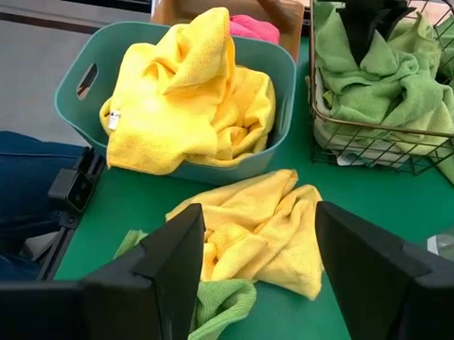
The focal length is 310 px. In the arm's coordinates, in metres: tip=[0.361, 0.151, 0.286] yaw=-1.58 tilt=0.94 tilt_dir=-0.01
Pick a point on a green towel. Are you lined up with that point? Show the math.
Green towel: at (386, 91)
Going straight down, the gripper lands at: (237, 312)
Error right in the picture ≈ 0.179 m
Error up in the picture ≈ 0.236 m
Picture right, in the arm's axes = (cos(yaw), sin(yaw)) = (cos(-1.58), sin(-1.58)) = (-0.009, -1.000)
Picture up, in the arm's axes = (-sin(yaw), cos(yaw)) = (1.000, -0.009)
Move = error right × picture right + error up × picture up = 0.179 × (-0.009, -1.000) + 0.236 × (1.000, -0.009) = (0.234, -0.181) m
New position = tip + move = (0.361, 0.151) + (0.234, -0.181) = (0.595, -0.030) m
Distance to move = √(0.234² + (-0.181)²) = 0.296 m
Lined up (within 0.02 m)? 0.296 ≥ 0.02, so no
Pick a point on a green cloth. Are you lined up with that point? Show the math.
Green cloth: at (226, 297)
Going straight down, the gripper lands at: (237, 312)
Error right in the picture ≈ -0.011 m
Error up in the picture ≈ 0.015 m
Picture right, in the arm's axes = (cos(yaw), sin(yaw)) = (cos(-1.58), sin(-1.58)) = (-0.009, -1.000)
Picture up, in the arm's axes = (-sin(yaw), cos(yaw)) = (1.000, -0.009)
Move = error right × picture right + error up × picture up = -0.011 × (-0.009, -1.000) + 0.015 × (1.000, -0.009) = (0.015, 0.011) m
New position = tip + move = (0.361, 0.151) + (0.015, 0.011) = (0.376, 0.162) m
Distance to move = √(0.015² + 0.011²) = 0.019 m
Lined up (within 0.02 m)? 0.019 < 0.02, so yes
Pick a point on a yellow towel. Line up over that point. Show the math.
Yellow towel: at (188, 109)
Going straight down, the gripper lands at: (237, 312)
Error right in the picture ≈ -0.055 m
Error up in the picture ≈ 0.197 m
Picture right, in the arm's axes = (cos(yaw), sin(yaw)) = (cos(-1.58), sin(-1.58)) = (-0.009, -1.000)
Picture up, in the arm's axes = (-sin(yaw), cos(yaw)) = (1.000, -0.009)
Move = error right × picture right + error up × picture up = -0.055 × (-0.009, -1.000) + 0.197 × (1.000, -0.009) = (0.197, 0.053) m
New position = tip + move = (0.361, 0.151) + (0.197, 0.053) = (0.558, 0.204) m
Distance to move = √(0.197² + 0.053²) = 0.204 m
Lined up before the move (within 0.02 m)? 0.204 ≥ 0.02, so no
